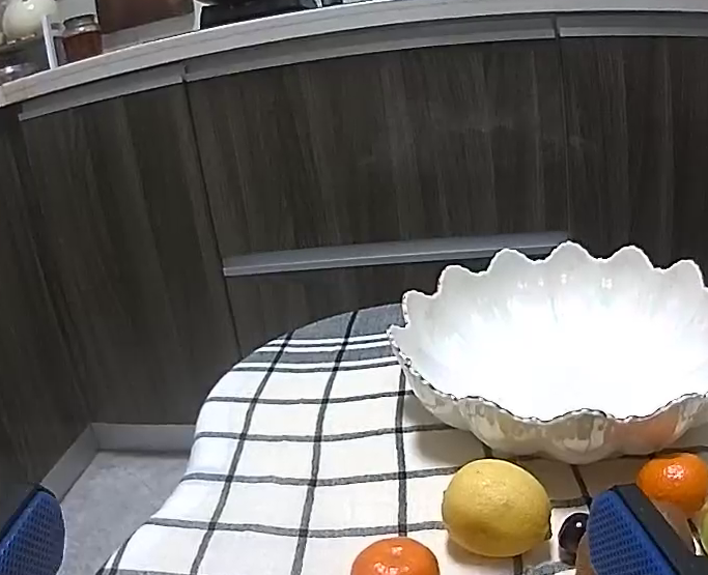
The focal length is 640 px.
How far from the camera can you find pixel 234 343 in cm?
117.4

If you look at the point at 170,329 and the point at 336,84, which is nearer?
the point at 336,84

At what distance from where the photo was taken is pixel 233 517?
39.7 centimetres

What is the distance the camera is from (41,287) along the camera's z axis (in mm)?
1172

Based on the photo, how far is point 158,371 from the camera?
1.223 metres

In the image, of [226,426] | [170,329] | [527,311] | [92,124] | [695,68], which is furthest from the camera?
[170,329]

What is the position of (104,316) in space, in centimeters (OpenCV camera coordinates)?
(-49.1, 5.6, 119.2)

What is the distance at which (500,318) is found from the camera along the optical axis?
0.570m

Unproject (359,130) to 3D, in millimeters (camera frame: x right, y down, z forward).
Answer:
(9, -251, 1001)

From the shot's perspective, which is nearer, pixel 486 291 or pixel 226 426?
pixel 226 426

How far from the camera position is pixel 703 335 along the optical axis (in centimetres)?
47.1

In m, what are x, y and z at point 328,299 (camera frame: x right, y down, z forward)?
(-0.045, 0.022, 1.115)

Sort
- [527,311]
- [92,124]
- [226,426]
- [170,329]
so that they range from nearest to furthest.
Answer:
1. [226,426]
2. [527,311]
3. [92,124]
4. [170,329]

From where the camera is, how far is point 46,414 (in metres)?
1.146

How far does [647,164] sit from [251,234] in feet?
2.224

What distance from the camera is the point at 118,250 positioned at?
113.5 cm

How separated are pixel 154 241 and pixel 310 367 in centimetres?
63.9

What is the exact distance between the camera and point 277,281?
111.5 centimetres

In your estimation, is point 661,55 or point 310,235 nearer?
point 661,55

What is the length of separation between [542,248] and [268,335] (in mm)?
508

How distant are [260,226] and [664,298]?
2.362 feet

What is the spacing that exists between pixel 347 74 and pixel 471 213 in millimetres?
299

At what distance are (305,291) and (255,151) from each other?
10.14 inches
